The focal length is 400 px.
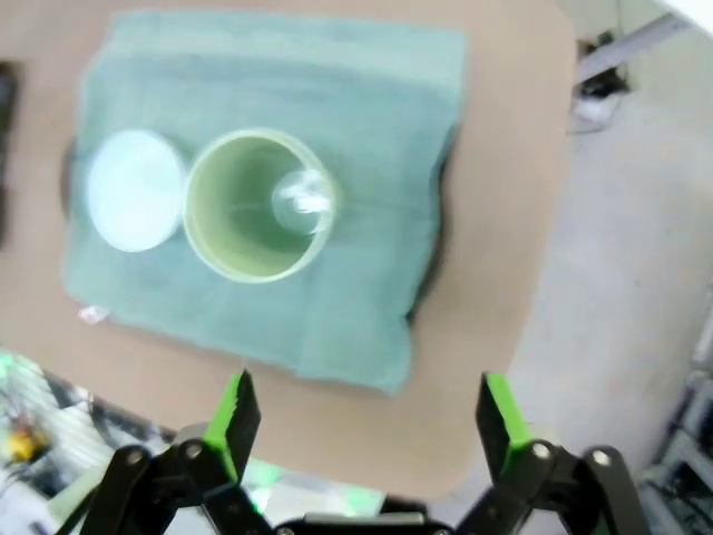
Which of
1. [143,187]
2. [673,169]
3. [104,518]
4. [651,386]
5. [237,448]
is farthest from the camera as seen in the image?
[651,386]

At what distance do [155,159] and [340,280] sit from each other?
0.209 meters

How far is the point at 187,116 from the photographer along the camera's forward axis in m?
0.359

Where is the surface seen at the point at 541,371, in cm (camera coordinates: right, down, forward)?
(61.2, 32.5, 125.6)

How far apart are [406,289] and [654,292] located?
127.3 centimetres

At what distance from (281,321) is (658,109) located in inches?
56.28

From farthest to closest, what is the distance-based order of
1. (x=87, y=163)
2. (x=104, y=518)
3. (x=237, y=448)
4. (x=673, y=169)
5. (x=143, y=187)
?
(x=673, y=169), (x=87, y=163), (x=143, y=187), (x=237, y=448), (x=104, y=518)

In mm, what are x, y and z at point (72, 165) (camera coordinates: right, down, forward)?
(-325, -124, 360)

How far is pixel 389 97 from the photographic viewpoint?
340 millimetres

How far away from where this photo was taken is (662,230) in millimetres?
1126

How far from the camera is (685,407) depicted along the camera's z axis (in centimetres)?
124.1

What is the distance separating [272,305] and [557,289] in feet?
3.537

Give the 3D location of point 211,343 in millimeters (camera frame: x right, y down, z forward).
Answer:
(-156, 70, 394)

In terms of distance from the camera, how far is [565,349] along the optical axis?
1.234 meters

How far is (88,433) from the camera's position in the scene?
65.4 cm

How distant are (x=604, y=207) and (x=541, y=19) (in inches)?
39.44

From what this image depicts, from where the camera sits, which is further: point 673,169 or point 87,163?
point 673,169

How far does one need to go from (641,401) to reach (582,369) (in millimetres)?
354

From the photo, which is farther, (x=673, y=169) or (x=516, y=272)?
(x=673, y=169)

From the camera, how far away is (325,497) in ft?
1.931

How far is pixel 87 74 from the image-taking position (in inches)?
13.20

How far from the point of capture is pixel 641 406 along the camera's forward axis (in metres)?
1.256
